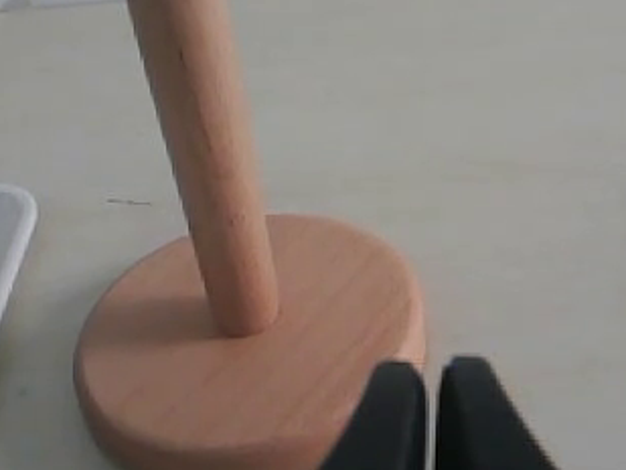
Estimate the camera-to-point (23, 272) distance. 45.7 cm
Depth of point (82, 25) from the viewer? 66.2 cm
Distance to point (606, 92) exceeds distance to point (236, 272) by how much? 15.4 cm
